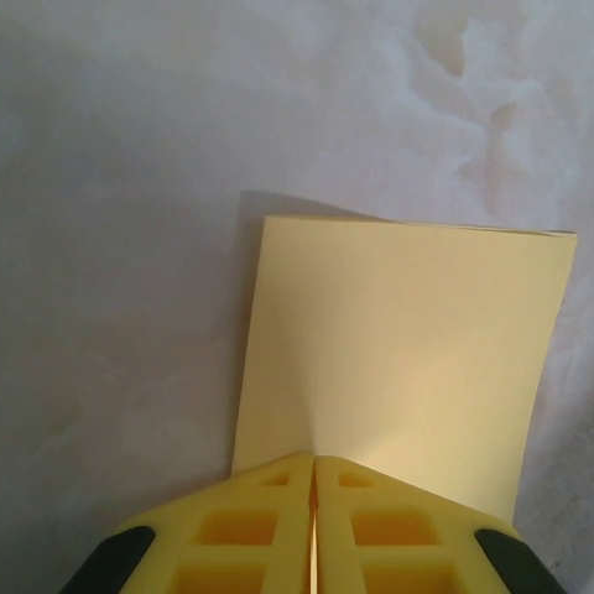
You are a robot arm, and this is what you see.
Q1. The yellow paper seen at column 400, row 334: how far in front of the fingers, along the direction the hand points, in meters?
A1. 0.015 m

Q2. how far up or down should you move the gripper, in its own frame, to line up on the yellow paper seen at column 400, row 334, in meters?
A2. up by 0.024 m

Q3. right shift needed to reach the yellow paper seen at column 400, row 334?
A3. yes

